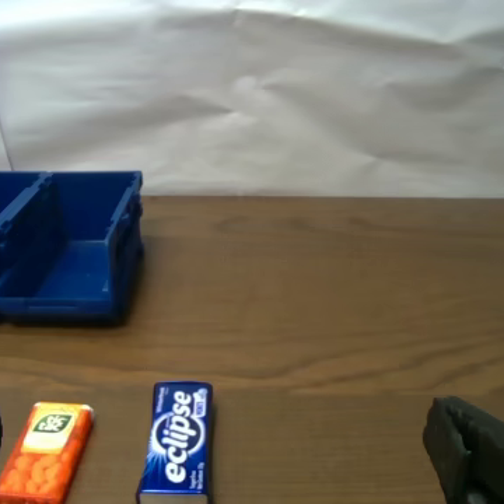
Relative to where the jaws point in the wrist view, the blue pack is fourteen centimetres down.
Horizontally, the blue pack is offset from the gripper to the left.
